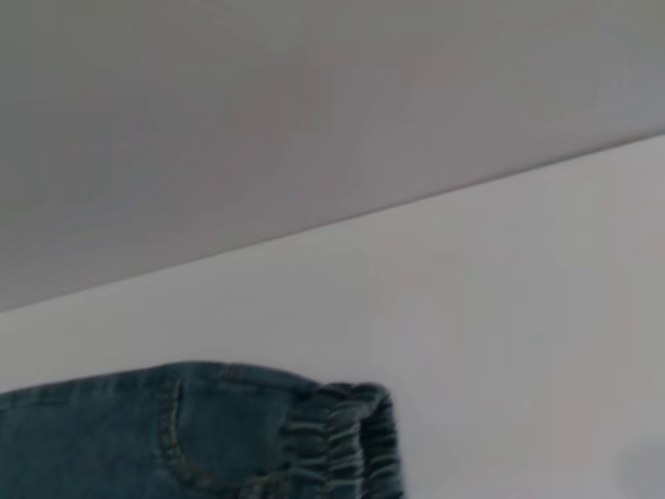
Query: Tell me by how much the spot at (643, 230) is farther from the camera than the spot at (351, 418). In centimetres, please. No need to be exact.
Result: 7 centimetres
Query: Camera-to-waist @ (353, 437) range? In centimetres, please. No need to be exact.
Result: 31 centimetres
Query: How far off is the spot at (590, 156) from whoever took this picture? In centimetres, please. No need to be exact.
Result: 44 centimetres
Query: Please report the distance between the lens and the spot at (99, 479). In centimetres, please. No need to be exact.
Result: 35 centimetres
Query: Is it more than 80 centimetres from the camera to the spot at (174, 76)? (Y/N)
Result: N
